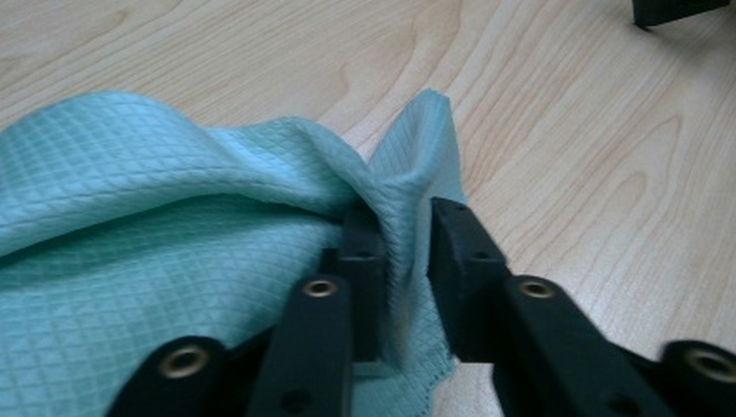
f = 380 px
[INFO] camera-to-point at <433, 84> distance (millimeters): 176
[INFO] true distance the point at <360, 96> to the point at <578, 183> (millimeters): 100
[INFO] depth reading for the point at <398, 400> (millimeters): 91
[INFO] shallower of the point at <438, 73> and the point at <646, 254>: point at <646, 254>
[INFO] the point at <578, 183> z distance from camera (millimeters): 156
